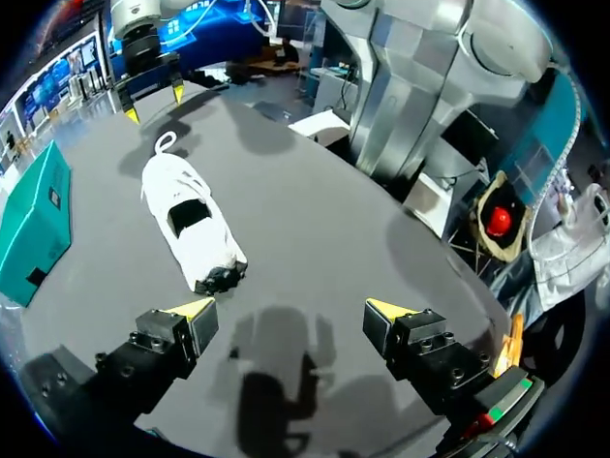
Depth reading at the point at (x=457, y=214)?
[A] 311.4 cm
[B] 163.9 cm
[B] 163.9 cm
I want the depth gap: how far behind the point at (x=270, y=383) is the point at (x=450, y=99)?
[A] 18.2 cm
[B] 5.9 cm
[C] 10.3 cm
[A] 18.2 cm
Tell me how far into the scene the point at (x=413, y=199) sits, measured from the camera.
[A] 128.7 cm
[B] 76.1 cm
[B] 76.1 cm
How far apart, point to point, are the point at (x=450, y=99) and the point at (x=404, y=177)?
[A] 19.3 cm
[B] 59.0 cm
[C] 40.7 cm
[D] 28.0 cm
[C] 40.7 cm
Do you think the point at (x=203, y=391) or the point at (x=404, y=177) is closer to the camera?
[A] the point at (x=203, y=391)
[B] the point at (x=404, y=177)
[A] the point at (x=203, y=391)
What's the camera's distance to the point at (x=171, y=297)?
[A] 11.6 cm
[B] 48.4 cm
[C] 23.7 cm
[C] 23.7 cm
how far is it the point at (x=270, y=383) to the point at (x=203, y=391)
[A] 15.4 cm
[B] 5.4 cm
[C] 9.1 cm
[C] 9.1 cm
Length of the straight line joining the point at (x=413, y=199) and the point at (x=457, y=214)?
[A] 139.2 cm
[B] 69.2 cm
[A] 139.2 cm
